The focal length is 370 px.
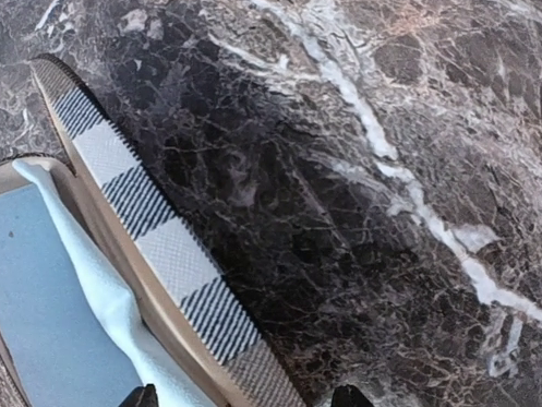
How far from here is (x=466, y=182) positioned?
10.3 centimetres

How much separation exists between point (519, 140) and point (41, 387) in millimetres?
175

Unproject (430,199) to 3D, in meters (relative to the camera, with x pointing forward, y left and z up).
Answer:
(0.106, -0.048, 0.002)

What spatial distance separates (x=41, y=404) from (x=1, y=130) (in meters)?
0.158

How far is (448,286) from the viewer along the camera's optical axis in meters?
0.104

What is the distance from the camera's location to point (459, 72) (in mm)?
103

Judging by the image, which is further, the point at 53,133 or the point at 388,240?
the point at 53,133

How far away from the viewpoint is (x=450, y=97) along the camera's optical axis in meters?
0.104

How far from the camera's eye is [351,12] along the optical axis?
0.373 ft

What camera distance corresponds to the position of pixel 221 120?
12.9cm

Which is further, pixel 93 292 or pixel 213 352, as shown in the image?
pixel 93 292

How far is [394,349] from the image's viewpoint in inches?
4.28

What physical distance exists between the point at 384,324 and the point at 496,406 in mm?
51

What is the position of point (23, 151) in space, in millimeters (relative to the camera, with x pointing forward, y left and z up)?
(167, 131, 29)

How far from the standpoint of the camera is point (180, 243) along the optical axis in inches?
3.10

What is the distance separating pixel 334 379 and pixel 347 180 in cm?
6.6

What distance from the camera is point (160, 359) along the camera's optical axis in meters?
0.115

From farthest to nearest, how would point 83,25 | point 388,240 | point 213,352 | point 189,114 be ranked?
point 83,25, point 189,114, point 388,240, point 213,352

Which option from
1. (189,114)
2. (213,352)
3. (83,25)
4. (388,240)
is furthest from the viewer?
(83,25)

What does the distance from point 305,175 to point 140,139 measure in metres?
0.068

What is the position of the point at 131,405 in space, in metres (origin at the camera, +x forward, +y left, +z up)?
(0.076, 0.033, -0.049)

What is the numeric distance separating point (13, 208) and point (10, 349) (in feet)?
0.203

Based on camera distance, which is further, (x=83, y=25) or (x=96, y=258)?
(x=83, y=25)
